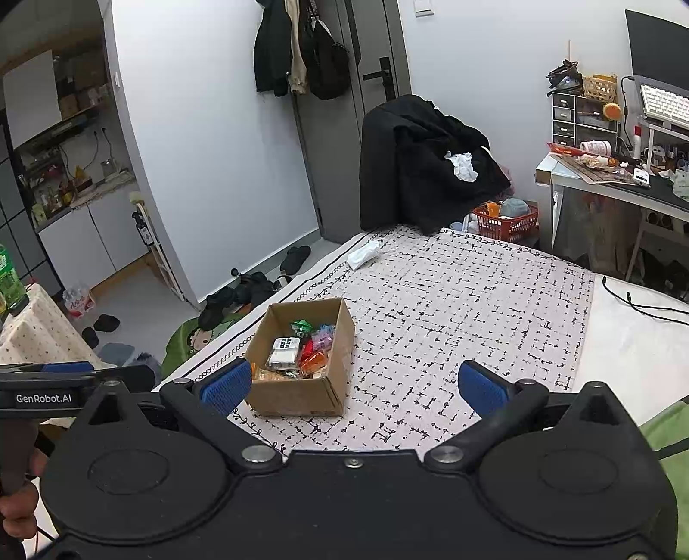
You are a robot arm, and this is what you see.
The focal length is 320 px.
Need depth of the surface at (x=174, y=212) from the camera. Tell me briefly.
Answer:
The distance between the lens and the surface at (x=174, y=212) is 134.7 cm.
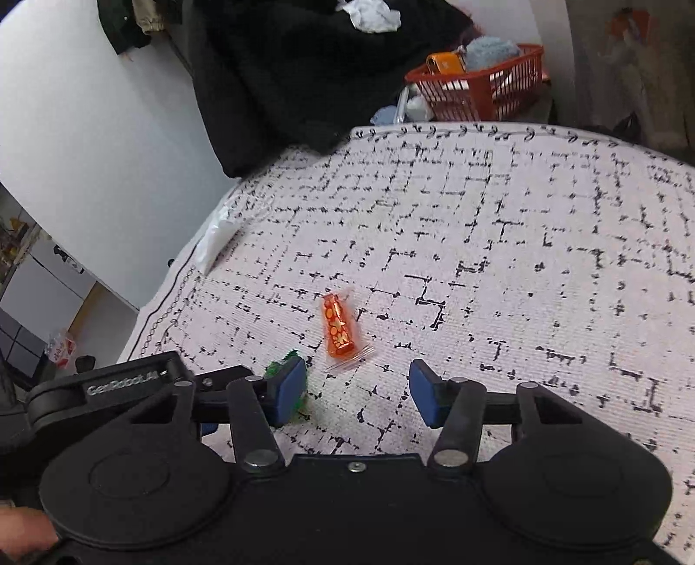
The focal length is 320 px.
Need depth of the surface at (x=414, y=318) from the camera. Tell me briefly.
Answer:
The distance between the lens and the surface at (x=414, y=318) is 24.0 cm.
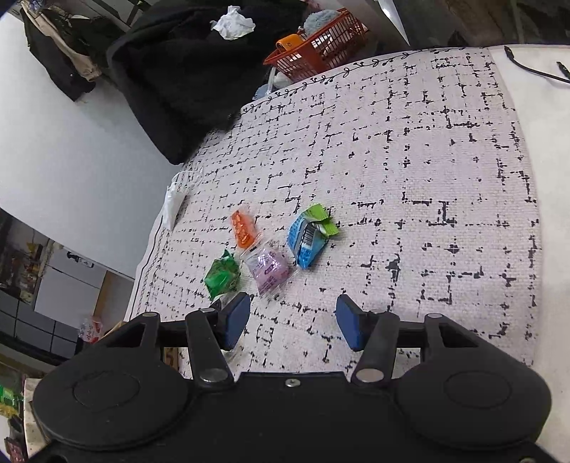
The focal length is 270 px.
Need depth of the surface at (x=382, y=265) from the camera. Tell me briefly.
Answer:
The distance between the lens and the surface at (x=382, y=265) is 19.9 cm.
